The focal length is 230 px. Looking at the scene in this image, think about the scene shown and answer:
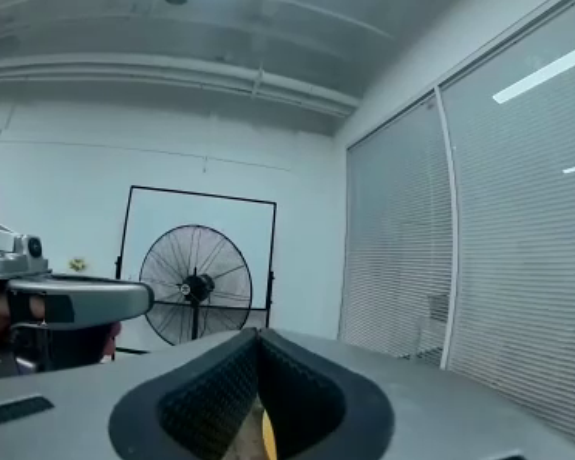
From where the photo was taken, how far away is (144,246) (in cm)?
177.7

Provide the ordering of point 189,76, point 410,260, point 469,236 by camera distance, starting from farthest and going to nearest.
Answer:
1. point 189,76
2. point 410,260
3. point 469,236

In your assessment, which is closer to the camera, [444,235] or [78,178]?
[444,235]

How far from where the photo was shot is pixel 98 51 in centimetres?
167.5

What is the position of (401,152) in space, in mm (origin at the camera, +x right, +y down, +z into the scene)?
(924, -607, 1756)

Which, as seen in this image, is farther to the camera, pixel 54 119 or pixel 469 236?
pixel 54 119

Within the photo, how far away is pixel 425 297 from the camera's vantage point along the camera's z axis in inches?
56.55

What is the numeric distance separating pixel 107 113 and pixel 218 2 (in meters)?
1.750

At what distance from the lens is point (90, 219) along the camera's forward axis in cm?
187.2

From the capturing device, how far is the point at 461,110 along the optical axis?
122.9 cm

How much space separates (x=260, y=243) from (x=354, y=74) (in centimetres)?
217.0

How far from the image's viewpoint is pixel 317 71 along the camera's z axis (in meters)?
2.511

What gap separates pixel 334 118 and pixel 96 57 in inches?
113.37

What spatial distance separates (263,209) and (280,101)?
123.4 centimetres

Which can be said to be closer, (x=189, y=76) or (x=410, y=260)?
(x=410, y=260)

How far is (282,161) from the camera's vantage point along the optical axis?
260.0 centimetres

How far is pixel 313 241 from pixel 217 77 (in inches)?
79.27

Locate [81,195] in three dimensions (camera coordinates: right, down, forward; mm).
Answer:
(-2118, -323, 1853)

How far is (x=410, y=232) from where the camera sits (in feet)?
5.379

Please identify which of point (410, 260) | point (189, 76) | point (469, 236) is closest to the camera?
point (469, 236)

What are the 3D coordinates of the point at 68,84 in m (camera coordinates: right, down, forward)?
(-2.700, -1.803, 1.835)

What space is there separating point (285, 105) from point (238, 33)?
3.384ft

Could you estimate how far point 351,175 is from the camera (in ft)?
7.814
